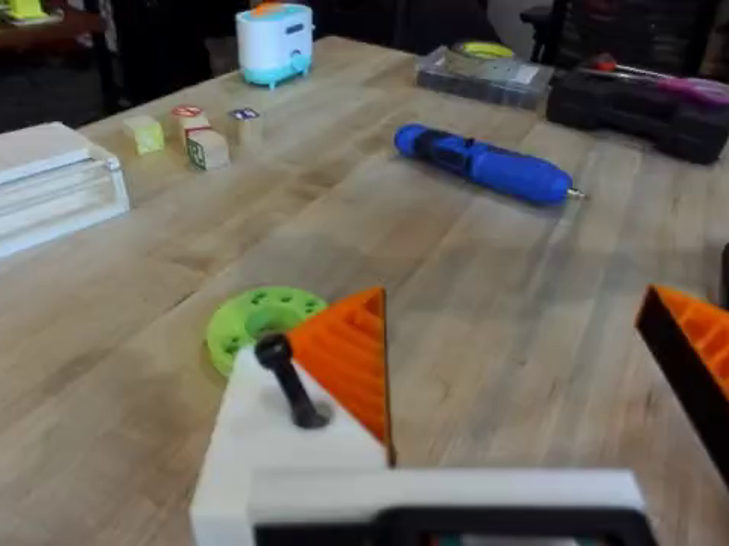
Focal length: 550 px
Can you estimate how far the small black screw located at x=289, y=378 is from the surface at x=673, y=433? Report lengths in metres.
~0.319 m

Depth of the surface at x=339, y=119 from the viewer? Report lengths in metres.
~0.736 m

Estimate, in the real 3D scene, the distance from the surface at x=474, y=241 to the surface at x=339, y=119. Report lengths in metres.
~0.312 m

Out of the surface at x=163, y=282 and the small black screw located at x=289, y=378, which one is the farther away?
The surface at x=163, y=282

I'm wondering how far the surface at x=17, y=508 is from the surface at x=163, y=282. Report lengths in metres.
~0.191 m

